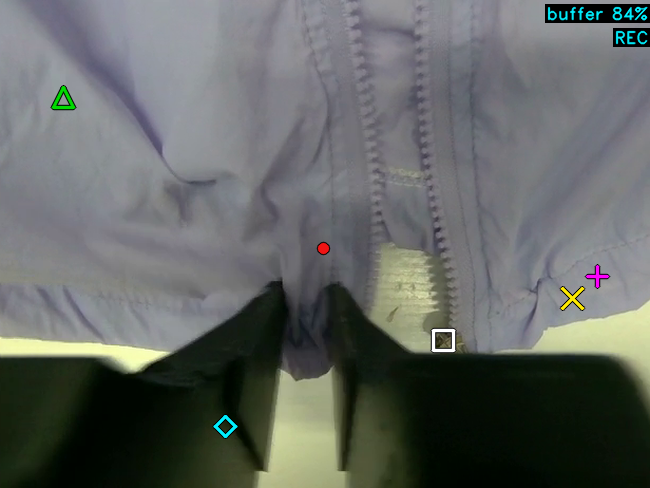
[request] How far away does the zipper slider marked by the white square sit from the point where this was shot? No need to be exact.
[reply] 0.16 m
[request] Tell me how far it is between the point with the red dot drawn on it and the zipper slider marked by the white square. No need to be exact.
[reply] 0.06 m
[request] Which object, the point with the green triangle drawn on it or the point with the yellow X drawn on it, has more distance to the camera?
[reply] the point with the yellow X drawn on it
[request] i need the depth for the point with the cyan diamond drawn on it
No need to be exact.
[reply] 0.06 m
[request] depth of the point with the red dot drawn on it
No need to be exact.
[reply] 0.14 m
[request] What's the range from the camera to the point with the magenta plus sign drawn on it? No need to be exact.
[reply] 0.15 m
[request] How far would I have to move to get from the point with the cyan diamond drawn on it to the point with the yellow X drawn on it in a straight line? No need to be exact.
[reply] 0.14 m
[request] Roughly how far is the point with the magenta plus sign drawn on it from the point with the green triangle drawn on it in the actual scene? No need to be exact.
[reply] 0.18 m
